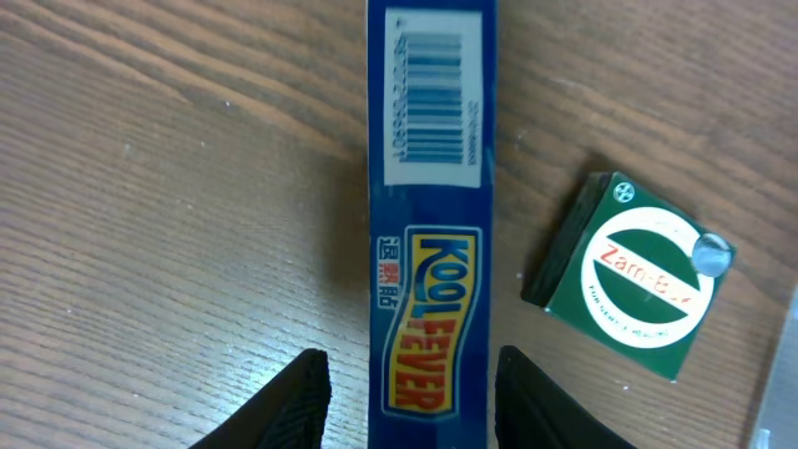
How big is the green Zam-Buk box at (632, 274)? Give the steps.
True span ~ 6.1 cm
Edges: (597, 338), (671, 206)
Span in the image = sqrt((671 - 597)**2 + (338 - 206)**2) = 151 px
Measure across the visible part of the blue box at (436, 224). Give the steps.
True span ~ 2.2 cm
Edges: (370, 224), (491, 224)
Span in the image = 491 - 370 = 121 px
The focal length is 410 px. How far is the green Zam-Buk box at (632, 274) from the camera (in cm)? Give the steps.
Depth = focal length * true span / span in the image = 410 * 6.1 / 151 = 16.6 cm
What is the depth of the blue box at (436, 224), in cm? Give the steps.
Depth = focal length * true span / span in the image = 410 * 2.2 / 121 = 7.5 cm
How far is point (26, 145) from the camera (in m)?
0.160
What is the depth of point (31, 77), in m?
0.162
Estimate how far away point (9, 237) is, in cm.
15.9
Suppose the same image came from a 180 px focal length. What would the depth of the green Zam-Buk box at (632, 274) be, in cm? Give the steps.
Depth = focal length * true span / span in the image = 180 * 6.1 / 151 = 7.3 cm
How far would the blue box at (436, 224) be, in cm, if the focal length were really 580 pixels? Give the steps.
Depth = focal length * true span / span in the image = 580 * 2.2 / 121 = 10.5 cm
